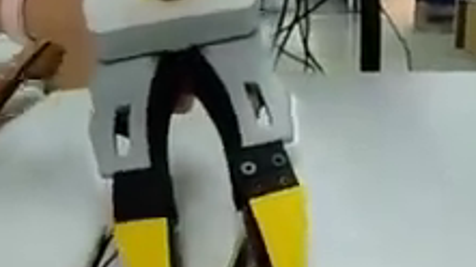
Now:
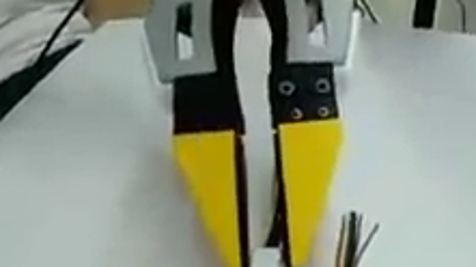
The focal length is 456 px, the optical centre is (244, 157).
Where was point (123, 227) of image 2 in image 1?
[25, 263]
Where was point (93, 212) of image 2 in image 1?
[2, 252]
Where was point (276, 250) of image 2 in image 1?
moved
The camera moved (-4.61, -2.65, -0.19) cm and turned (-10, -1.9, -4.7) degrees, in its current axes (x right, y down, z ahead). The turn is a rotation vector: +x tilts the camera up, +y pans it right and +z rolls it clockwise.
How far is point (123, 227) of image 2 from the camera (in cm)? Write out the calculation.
Same point in image 1: (25, 263)
Lens distortion: too large to triangulate
Estimated depth ≈ 21.6 cm
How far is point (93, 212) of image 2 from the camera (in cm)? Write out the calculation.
Same point in image 1: (2, 252)
Lens distortion: too large to triangulate
Estimated depth ≈ 22.5 cm
